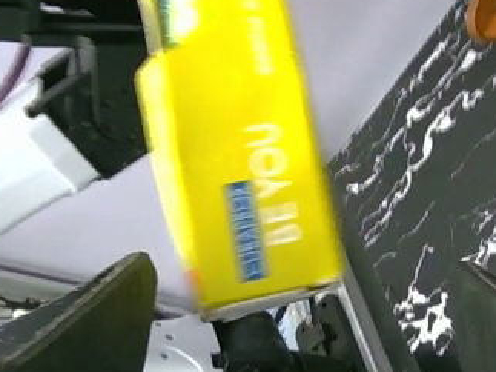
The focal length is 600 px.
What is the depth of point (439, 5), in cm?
61.6
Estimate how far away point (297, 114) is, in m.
0.152
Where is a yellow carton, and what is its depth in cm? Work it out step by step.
Pixel: (223, 93)
Opposite edges: (138, 76), (294, 42)
Apparent span = sqrt((294 - 138)**2 + (76 - 42)**2) = 160 px
Physical span ~ 4.2 cm
Distance from the camera = focal length * physical span / apparent span = 600 * 4.2 / 160 = 15.8 cm
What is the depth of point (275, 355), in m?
0.468
